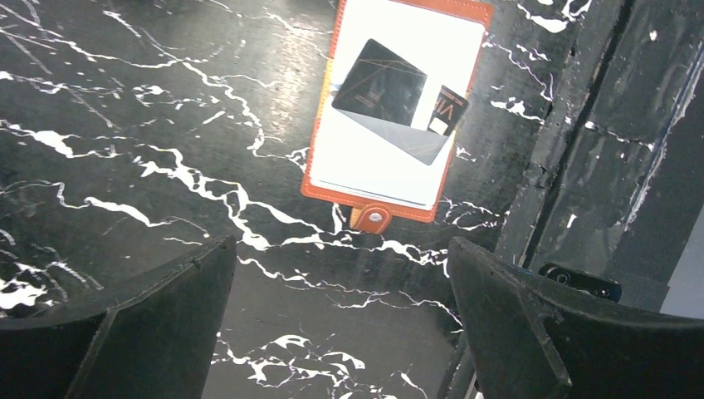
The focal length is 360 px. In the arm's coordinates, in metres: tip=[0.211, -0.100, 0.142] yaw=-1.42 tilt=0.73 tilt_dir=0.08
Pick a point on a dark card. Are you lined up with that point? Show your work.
Dark card: pixel (379, 91)
Going straight down, the gripper lands at: (332, 202)
Gap right in the image: about 0.033 m
Gap up in the image: about 0.080 m
Image right, in the arm's axes = (cos(yaw), sin(yaw)) = (cos(-1.42), sin(-1.42)) = (0.150, -0.989)
Image up, in the arm's axes = (-sin(yaw), cos(yaw)) = (0.989, 0.150)
Move = gap right * image right + gap up * image up = 0.033 * (0.150, -0.989) + 0.080 * (0.989, 0.150) = (0.084, -0.021) m
Target = tip + move = (0.211, -0.100) + (0.084, -0.021) = (0.295, -0.121) m
Distance to move = sqrt(0.084^2 + (-0.021)^2) = 0.087 m
Lined up (within 0.02 m)? 0.087 >= 0.02, so no
